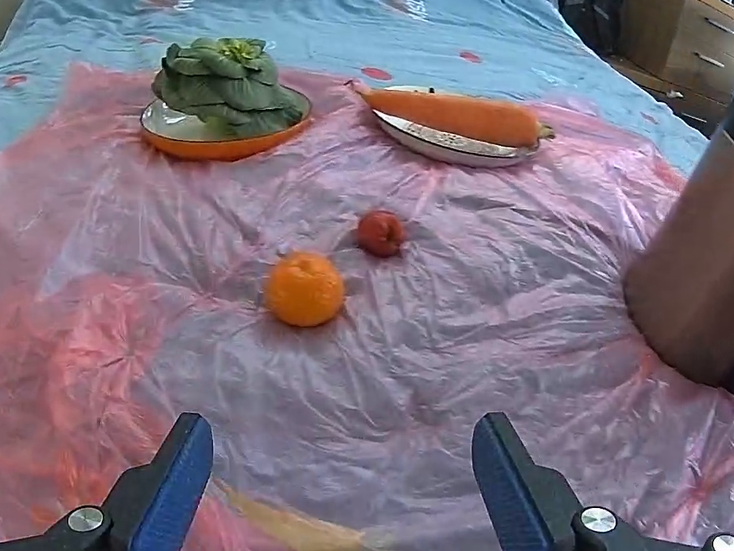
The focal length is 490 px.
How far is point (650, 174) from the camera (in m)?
0.50
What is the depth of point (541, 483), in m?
0.08
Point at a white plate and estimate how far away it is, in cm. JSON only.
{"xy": [456, 140], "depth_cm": 47.0}
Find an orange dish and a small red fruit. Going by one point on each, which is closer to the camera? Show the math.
Orange dish: at (223, 140), depth ≈ 40.3 cm
Small red fruit: at (380, 233), depth ≈ 32.9 cm
Depths: 32.9 < 40.3
Closer to the camera: small red fruit
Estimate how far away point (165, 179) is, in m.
0.37
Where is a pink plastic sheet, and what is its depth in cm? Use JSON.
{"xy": [193, 252], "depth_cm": 31.5}
